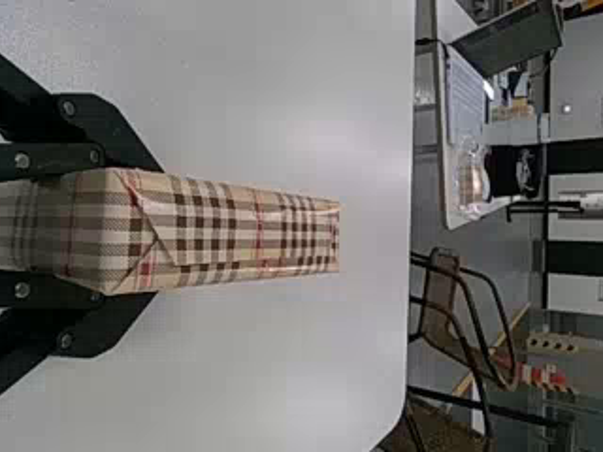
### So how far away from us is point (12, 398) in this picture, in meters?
0.170 meters

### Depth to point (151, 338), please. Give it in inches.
8.5 inches

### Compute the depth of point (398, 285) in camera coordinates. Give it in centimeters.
48.5 centimeters

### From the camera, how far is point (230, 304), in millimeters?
261 millimeters

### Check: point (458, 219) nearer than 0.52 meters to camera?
no

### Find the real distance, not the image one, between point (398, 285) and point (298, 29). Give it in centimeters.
30.5 centimeters

